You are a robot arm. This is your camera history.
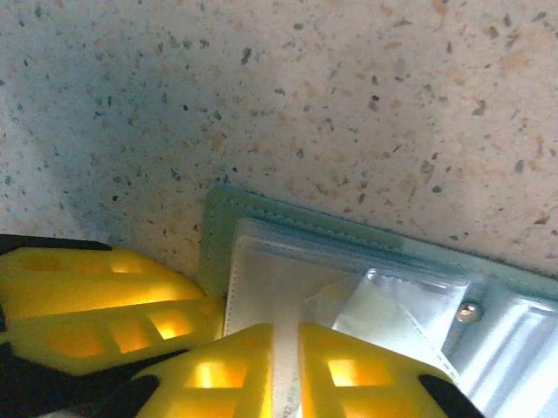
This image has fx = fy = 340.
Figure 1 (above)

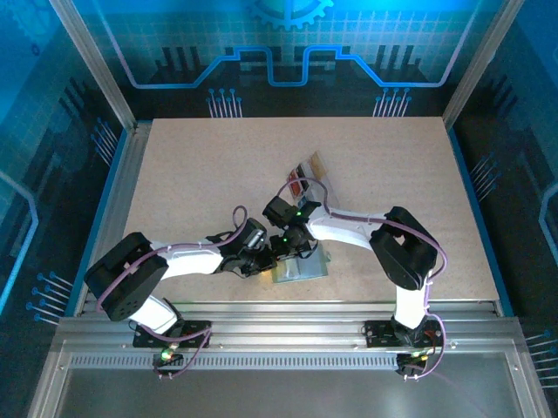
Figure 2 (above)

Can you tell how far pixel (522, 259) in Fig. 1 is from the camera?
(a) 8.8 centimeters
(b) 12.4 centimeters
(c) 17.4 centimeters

a

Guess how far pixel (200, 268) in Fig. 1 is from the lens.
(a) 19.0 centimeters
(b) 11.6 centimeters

b

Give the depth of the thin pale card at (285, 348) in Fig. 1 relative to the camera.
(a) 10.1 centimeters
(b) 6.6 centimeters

a

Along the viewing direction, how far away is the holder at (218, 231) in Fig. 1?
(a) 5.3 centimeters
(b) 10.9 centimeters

b

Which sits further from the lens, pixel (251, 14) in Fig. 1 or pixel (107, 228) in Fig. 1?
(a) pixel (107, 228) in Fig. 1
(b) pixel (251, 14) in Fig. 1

a

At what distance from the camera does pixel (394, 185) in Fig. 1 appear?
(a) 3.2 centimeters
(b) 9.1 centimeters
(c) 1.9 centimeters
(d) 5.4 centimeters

b

